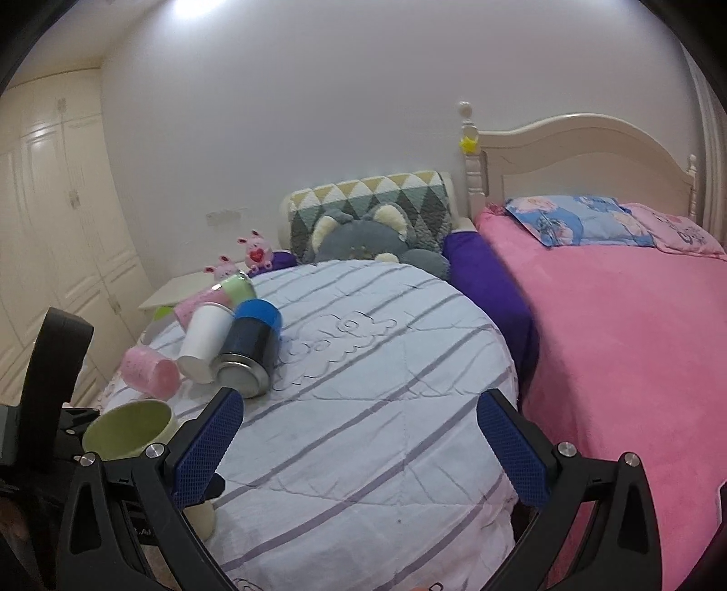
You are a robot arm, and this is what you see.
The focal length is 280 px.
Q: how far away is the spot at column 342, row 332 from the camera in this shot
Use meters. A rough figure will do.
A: 0.34 m
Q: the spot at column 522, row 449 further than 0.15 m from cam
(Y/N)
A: N
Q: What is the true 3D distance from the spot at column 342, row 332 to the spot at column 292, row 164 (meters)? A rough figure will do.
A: 1.11 m
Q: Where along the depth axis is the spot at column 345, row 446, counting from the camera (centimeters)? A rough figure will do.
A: 20 cm
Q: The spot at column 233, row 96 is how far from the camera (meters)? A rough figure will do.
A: 0.96 m
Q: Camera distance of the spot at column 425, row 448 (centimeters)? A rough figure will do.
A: 19 cm
